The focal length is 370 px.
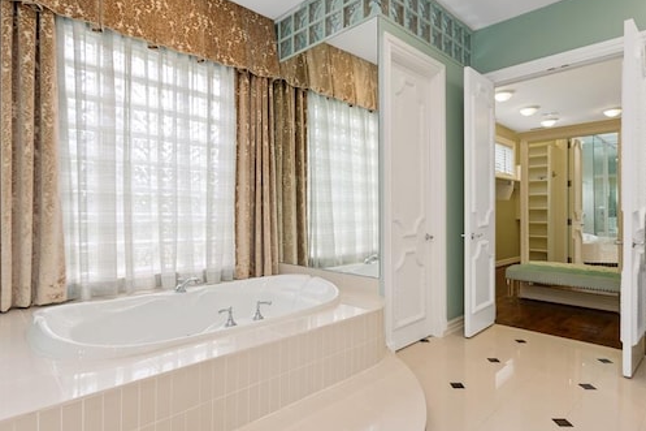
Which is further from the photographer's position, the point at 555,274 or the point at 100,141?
the point at 555,274

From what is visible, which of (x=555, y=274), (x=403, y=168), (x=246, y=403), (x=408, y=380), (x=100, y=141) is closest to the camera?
(x=246, y=403)

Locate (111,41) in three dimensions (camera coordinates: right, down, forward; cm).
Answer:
(-135, -111, 239)

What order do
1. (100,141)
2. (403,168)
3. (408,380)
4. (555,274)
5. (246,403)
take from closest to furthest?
(246,403), (408,380), (100,141), (403,168), (555,274)

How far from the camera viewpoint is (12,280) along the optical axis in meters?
2.09

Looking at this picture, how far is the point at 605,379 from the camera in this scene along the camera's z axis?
7.55 ft

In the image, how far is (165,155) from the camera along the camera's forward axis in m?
2.63

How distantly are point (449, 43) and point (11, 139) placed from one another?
316 cm

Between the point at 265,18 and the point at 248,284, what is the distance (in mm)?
2191

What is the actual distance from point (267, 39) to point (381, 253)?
2.02m

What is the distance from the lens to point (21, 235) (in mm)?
2080

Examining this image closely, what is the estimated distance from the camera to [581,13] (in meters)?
2.84

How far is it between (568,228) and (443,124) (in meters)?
4.38

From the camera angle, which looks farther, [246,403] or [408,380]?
[408,380]

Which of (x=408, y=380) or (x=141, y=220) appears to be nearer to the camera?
(x=408, y=380)

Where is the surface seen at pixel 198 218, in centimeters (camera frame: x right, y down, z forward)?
(-93, 2, 279)

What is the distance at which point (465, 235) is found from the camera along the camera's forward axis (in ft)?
9.86

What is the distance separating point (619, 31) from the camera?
2.68 meters

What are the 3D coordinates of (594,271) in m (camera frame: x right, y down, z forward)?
(2.97, 0.61, 4.09)

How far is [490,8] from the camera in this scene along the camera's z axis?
3076 mm

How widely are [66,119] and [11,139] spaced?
315 millimetres

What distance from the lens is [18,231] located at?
82.2 inches

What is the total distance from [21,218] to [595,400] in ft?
10.9
